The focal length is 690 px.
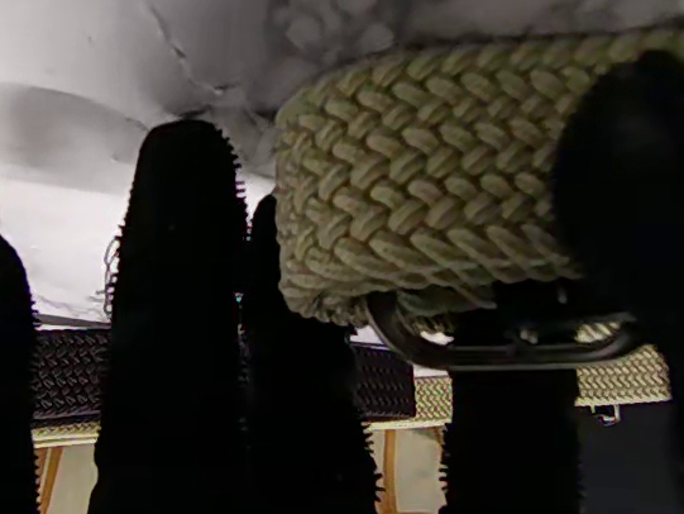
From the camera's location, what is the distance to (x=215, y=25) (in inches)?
3.53

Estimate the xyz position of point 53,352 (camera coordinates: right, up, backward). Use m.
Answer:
(-0.104, -0.034, -0.244)

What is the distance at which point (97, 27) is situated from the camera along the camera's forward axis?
0.286 feet

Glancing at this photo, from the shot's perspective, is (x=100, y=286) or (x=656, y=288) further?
(x=100, y=286)

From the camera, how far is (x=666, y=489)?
0.471 metres

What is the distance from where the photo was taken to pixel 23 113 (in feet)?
0.349

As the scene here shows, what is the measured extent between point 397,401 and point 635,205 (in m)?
0.295

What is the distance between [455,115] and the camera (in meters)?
0.091

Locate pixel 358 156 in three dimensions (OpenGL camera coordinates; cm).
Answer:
(0.2, 1.4, -9.4)

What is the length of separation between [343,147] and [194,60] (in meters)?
0.025

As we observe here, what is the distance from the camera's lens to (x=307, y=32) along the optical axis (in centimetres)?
9.2

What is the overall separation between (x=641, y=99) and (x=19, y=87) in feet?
0.276

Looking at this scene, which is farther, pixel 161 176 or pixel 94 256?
pixel 94 256

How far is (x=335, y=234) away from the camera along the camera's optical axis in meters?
0.093

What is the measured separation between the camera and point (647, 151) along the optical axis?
2.95 inches

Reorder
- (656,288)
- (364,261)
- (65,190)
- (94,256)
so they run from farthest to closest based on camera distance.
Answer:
1. (94,256)
2. (65,190)
3. (364,261)
4. (656,288)

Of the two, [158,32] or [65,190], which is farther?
[65,190]

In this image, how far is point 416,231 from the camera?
90mm

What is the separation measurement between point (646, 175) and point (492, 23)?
0.032 m

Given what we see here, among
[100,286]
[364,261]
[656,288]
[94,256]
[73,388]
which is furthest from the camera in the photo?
[73,388]

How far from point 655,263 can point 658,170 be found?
0.010 m

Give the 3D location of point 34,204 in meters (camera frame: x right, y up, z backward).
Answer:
(-0.065, 0.011, -0.142)

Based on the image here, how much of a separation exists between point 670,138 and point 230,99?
6.3 centimetres
